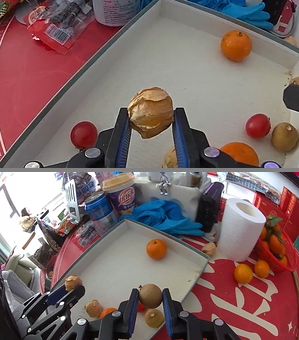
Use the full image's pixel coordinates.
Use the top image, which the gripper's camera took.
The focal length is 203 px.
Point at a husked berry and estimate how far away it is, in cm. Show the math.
Pixel: (151, 112)
Edge pixels: (146, 88), (155, 136)
Size in the image = √((155 - 146)² + (136 - 88)²) = 49 px
Real size ≈ 2.7 cm
Distance from the camera = focal length · real size / size in the image = 203 · 2.7 / 49 = 11.2 cm
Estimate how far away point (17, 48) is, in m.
0.229
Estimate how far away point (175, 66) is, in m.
0.215
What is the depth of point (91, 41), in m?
0.240
